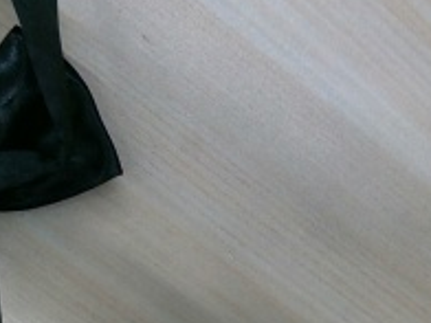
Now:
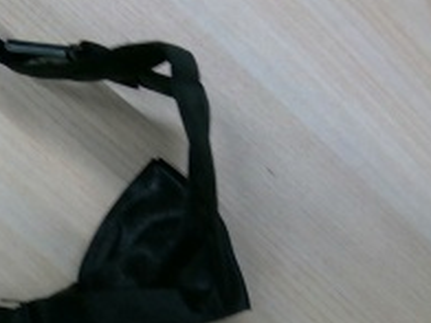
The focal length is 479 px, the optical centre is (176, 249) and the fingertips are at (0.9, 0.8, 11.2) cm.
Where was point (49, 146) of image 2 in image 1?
out of view
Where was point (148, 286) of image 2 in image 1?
[0, 149]
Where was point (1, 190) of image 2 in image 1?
out of view
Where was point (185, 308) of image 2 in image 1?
[40, 165]
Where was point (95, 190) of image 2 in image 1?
out of view
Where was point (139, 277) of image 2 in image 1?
out of view
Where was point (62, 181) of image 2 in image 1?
out of view
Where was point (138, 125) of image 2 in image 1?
out of view
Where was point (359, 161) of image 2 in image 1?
[241, 20]
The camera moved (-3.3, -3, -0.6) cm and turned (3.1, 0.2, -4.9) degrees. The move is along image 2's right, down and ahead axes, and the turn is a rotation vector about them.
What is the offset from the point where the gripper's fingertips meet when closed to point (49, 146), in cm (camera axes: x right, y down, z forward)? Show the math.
Match in image 1: out of view, so can't triangulate
Estimated depth: about 13.7 cm
Right of the camera = (x - centre x) * depth / focal length = (49 - 176) * 13.7 / 479 = -3.6 cm
Down from the camera = (y - centre y) * depth / focal length = (146 - 249) * 13.7 / 479 = -2.9 cm
Offset = (right, down, depth) - fingertips = (-3.6, -2.9, 13.7) - (0.9, 0.8, 11.2) = (-4.5, -3.7, 2.5) cm
Between the fingers? no
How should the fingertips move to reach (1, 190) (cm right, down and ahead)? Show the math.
Match in image 1: out of view, so can't triangulate
Estimated depth: about 13.6 cm
Right of the camera = (x - centre x) * depth / focal length = (1 - 176) * 13.6 / 479 = -5.0 cm
Down from the camera = (y - centre y) * depth / focal length = (190 - 249) * 13.6 / 479 = -1.7 cm
Offset = (right, down, depth) - fingertips = (-5.0, -1.7, 13.6) - (0.9, 0.8, 11.2) = (-5.9, -2.5, 2.4) cm
Between the fingers? no
